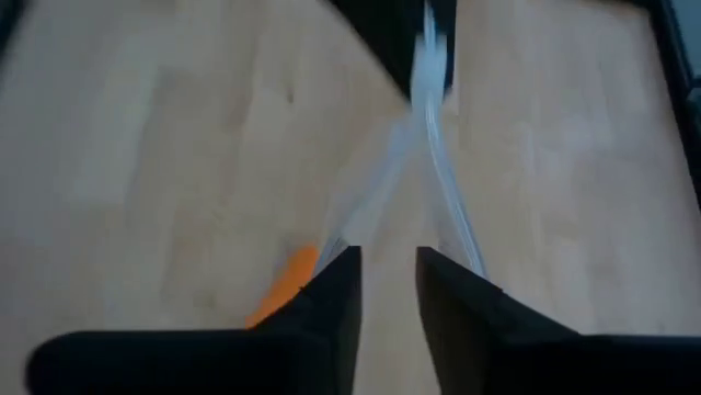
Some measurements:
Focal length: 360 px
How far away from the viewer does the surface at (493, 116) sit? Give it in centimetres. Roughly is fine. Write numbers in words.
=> thirty-nine centimetres
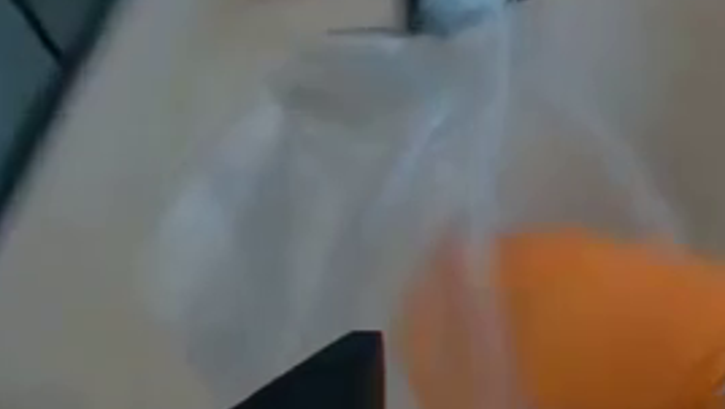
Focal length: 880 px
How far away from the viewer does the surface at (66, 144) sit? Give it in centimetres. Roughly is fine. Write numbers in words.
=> forty-six centimetres
